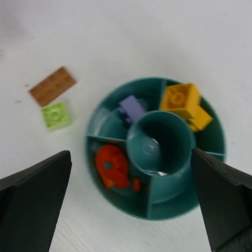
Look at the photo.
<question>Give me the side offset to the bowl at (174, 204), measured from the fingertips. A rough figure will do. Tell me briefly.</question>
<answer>Close to 45 millimeters right.</answer>
